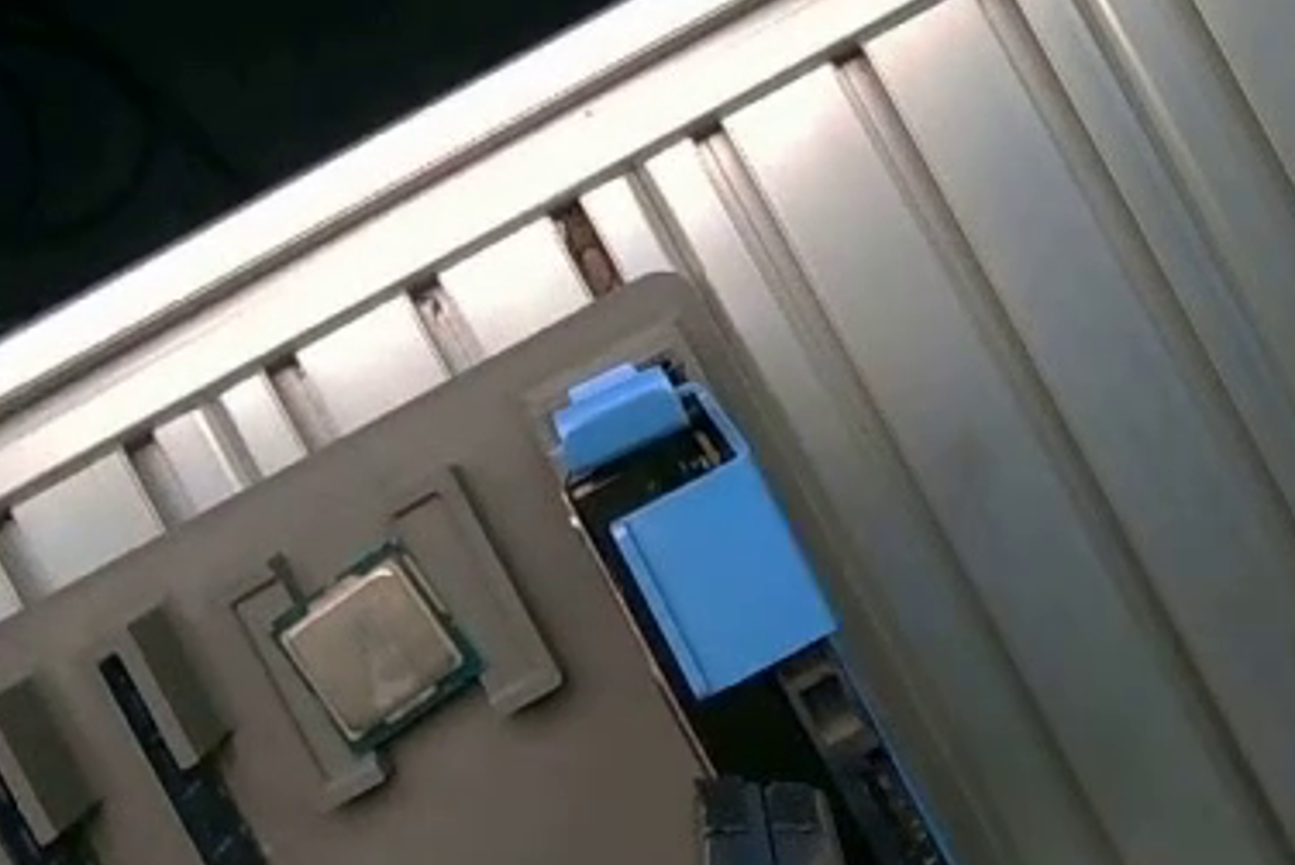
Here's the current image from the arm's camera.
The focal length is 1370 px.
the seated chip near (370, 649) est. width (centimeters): 4
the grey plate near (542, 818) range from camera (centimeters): 33
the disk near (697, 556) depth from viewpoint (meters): 0.18
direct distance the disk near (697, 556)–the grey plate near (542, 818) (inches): 7
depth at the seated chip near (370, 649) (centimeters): 31
